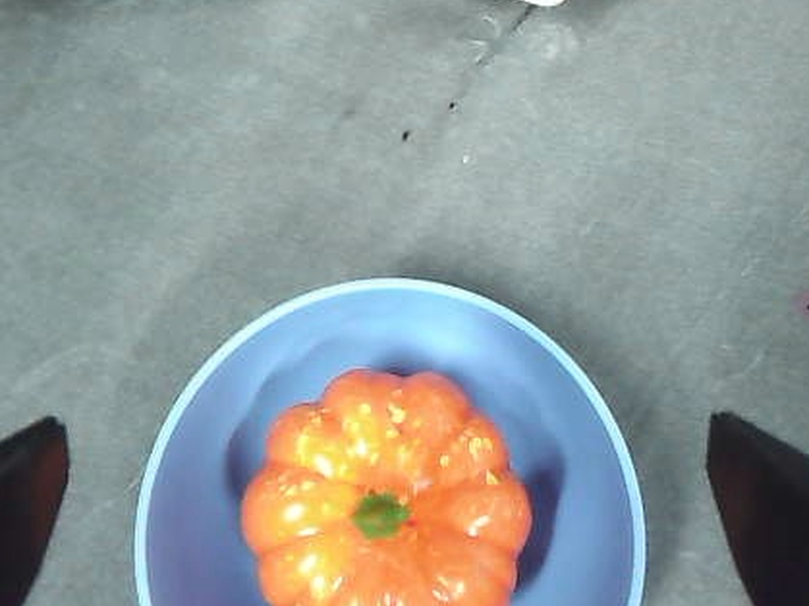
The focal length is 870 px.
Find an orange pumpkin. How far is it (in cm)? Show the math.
Location: (387, 516)
Endpoints: (267, 599), (504, 444)
Span in pixels = √((504 - 267)² + (599 - 444)²) = 283 px
Actual span ≈ 7.7 cm
Distance from the camera = focal length · actual span / span in pixels = 870 · 7.7 / 283 = 23.7 cm
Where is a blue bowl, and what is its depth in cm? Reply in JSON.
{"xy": [195, 549], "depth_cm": 25.6}
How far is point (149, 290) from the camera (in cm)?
31.6
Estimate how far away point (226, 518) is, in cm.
27.2
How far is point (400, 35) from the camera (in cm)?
34.7
